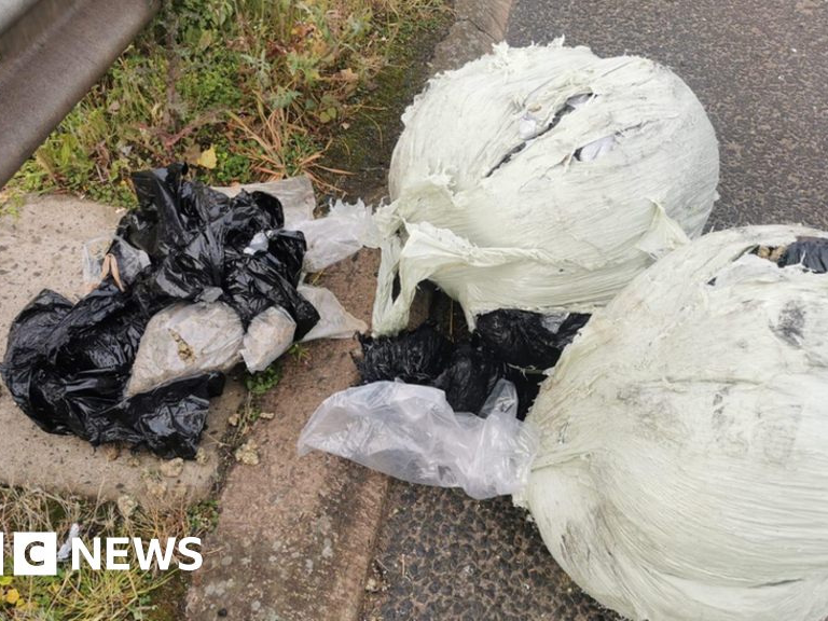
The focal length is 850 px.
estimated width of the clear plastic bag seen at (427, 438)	0.7 ft
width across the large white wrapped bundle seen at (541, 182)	2.4 ft
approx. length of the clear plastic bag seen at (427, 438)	1.6 ft
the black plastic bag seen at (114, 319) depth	6.6 ft
